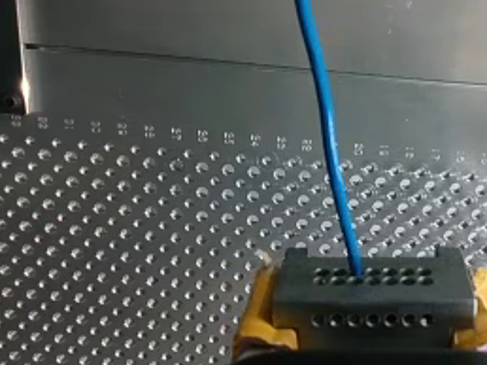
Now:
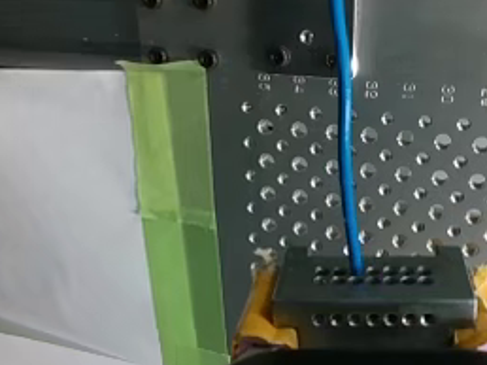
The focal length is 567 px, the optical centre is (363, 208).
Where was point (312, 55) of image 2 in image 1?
out of view
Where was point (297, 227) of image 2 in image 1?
out of view
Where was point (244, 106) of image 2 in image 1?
out of view
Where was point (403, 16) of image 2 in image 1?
[58, 74]
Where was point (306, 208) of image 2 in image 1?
[3, 208]
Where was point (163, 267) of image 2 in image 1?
out of view
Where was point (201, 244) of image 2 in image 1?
out of view
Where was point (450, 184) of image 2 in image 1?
[106, 188]
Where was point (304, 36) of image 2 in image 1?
out of view
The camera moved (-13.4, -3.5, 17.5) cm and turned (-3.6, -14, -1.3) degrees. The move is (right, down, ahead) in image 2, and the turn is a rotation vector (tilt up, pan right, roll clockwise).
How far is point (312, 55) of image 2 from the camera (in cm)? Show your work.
Same point in image 1: out of view, so can't triangulate
Depth ≈ 29.5 cm
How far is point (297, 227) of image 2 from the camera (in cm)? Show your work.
Same point in image 1: out of view, so can't triangulate
Depth ≈ 33.9 cm
